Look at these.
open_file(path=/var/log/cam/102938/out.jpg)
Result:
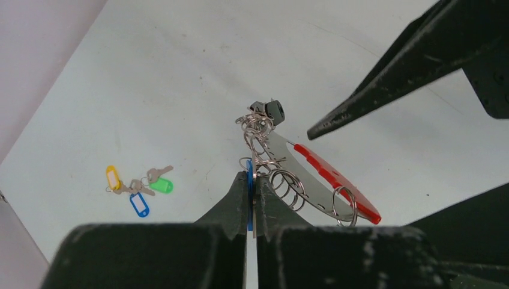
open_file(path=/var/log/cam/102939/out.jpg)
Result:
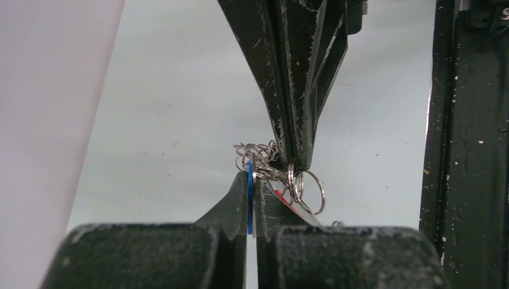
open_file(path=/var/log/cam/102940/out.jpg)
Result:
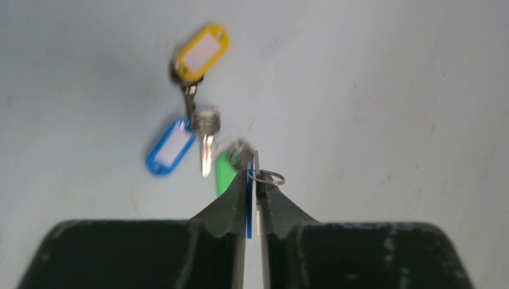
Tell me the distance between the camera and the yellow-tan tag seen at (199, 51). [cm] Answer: approx. 19.2 cm
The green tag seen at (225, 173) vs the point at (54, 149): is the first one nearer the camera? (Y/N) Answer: N
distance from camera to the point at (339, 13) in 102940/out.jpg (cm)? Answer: approx. 23.8 cm
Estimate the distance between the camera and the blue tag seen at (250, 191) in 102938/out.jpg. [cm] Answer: approx. 11.3 cm
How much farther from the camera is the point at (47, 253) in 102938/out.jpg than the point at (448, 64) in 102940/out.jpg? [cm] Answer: 21.0 cm
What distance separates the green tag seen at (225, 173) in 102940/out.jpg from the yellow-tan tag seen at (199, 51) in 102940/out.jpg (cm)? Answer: approx. 9.9 cm
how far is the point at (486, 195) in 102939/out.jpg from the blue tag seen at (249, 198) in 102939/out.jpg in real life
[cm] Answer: approx. 35.0 cm
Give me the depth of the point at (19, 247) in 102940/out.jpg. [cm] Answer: approx. 17.2 cm
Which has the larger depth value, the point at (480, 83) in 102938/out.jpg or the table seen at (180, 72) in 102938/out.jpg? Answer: the table seen at (180, 72) in 102938/out.jpg
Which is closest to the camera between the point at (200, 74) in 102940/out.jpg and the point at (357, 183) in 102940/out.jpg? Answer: the point at (200, 74) in 102940/out.jpg
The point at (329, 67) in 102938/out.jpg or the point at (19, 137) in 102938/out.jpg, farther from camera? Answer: the point at (19, 137) in 102938/out.jpg
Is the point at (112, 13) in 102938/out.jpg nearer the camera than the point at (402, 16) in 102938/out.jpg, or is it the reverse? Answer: the point at (402, 16) in 102938/out.jpg
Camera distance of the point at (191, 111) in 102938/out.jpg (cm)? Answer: approx. 44.0 cm
